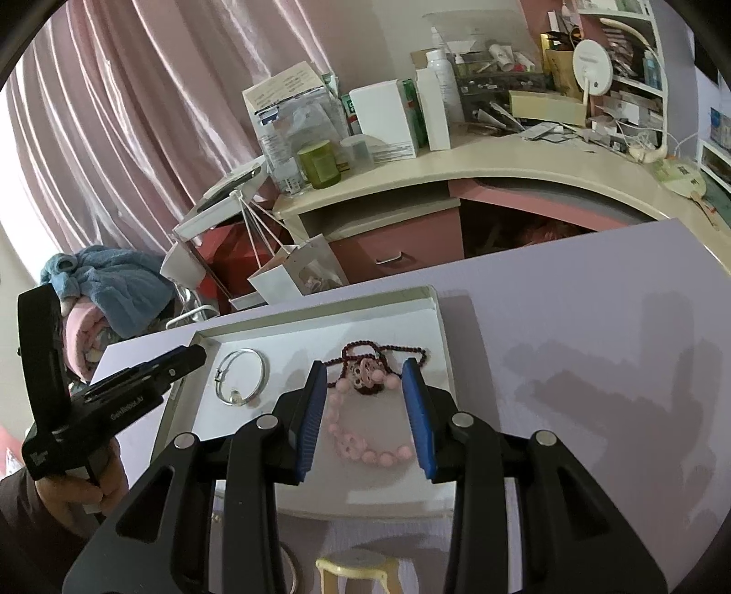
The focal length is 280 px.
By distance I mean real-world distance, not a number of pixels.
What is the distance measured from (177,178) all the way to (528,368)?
3.554 ft

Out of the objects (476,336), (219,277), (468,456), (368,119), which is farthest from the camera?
(219,277)

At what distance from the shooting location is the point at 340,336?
27.1 cm

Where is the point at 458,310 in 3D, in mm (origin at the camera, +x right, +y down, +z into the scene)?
(87, 12, 251)

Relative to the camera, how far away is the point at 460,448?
69mm

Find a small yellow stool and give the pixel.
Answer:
[358, 569]

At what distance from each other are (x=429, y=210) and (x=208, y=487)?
617mm

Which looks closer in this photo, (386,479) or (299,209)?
(386,479)

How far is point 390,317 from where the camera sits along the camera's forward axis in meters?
0.265

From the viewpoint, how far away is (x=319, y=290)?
0.635 metres

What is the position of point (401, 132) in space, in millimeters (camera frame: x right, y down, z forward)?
(79, -356, 533)

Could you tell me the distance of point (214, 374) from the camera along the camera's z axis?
29.0 cm

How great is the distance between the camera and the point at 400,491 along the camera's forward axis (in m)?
0.158

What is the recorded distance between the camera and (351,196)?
0.540 meters

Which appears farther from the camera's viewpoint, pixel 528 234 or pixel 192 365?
pixel 528 234

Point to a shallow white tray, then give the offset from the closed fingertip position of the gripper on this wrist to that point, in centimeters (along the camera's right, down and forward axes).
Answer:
(441,338), offset (6.4, -0.2, 10.3)

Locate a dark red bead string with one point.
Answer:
(366,350)

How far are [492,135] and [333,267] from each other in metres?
0.523

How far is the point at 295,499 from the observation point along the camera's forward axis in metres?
0.172

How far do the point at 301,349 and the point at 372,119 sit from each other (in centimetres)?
50.7

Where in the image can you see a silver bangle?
(262, 370)

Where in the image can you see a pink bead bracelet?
[366, 453]

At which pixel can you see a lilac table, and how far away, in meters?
(571,320), 0.200 meters
